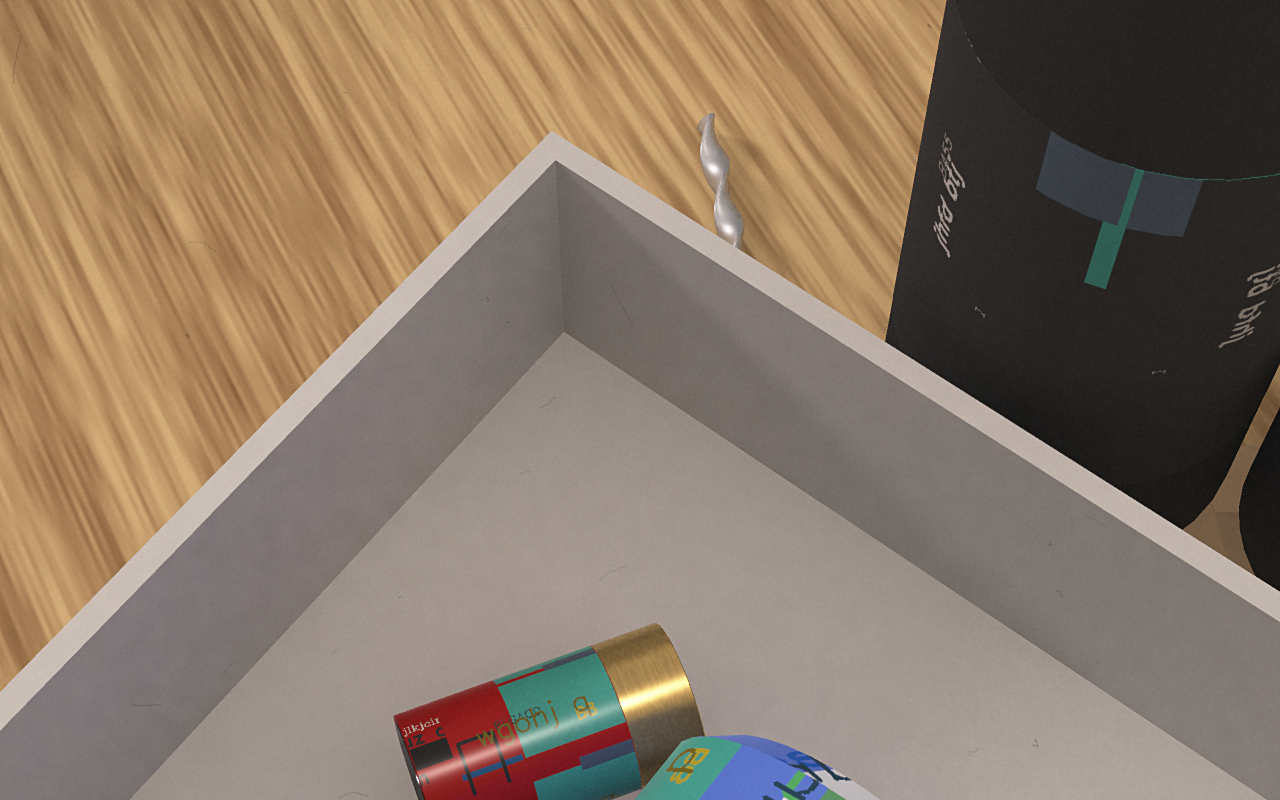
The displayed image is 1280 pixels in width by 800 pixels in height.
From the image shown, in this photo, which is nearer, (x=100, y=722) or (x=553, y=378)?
(x=100, y=722)

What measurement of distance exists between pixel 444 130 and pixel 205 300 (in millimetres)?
79

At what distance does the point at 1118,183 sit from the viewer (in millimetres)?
413

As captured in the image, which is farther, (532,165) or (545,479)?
(545,479)

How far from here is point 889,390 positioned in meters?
0.486

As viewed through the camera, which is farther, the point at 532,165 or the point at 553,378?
the point at 553,378

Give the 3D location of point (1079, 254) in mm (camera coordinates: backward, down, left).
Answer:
(-435, -28, -83)

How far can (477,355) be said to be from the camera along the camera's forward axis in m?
0.533

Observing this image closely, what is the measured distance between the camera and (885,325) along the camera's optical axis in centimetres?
57.5

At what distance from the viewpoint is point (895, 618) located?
53.1cm

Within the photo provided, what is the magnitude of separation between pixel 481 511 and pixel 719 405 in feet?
0.203

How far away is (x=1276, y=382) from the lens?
1.860 ft

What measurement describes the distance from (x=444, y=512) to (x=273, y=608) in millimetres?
50

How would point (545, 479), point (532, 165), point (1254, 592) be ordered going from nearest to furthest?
point (1254, 592)
point (532, 165)
point (545, 479)

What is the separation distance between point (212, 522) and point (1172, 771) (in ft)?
0.718

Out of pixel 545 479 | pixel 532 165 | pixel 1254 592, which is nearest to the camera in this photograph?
pixel 1254 592

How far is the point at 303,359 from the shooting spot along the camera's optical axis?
57.0cm

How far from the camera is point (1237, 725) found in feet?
1.620

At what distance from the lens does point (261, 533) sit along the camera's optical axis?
48.9 centimetres

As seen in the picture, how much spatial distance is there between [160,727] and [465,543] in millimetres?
84

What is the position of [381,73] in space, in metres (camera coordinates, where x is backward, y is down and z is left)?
(-0.615, -0.087, 0.069)

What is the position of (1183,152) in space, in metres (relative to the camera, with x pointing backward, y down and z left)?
(-0.401, -0.043, -0.095)

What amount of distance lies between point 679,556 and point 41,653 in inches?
6.14
